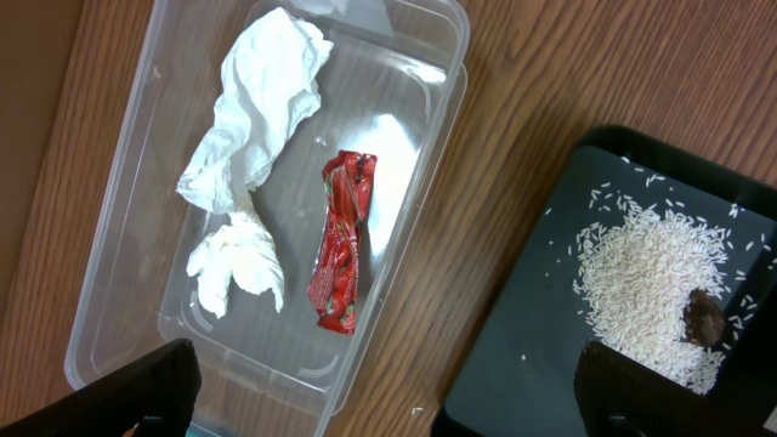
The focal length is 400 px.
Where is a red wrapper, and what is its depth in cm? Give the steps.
Pixel: (349, 170)
Edges: (327, 328), (351, 152)
Span in the image = √((351 - 327)² + (328 - 152)²) = 178 px
Real span ≈ 13.4 cm
Depth = focal length · real span / span in the image = 400 · 13.4 / 178 = 30.1 cm
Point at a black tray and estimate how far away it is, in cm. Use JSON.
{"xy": [511, 398], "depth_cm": 32.0}
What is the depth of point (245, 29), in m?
0.31
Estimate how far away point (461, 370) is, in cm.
32.5
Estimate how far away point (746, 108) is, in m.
0.28
